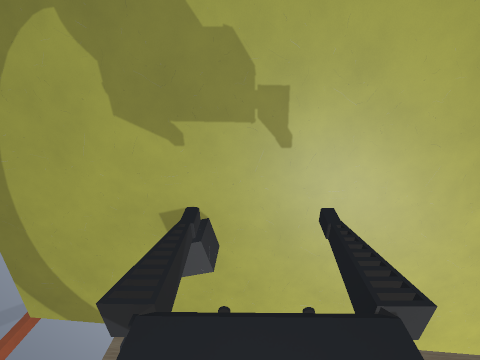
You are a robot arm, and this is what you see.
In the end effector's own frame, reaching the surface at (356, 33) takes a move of 8.2 centimetres to the right, 12.5 centimetres up and 8.6 centimetres forward.
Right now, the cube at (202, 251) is 10.1 centimetres from the gripper tips.
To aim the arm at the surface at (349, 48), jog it 7.8 centimetres to the right and 11.4 centimetres up.
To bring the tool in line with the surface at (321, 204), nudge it right.
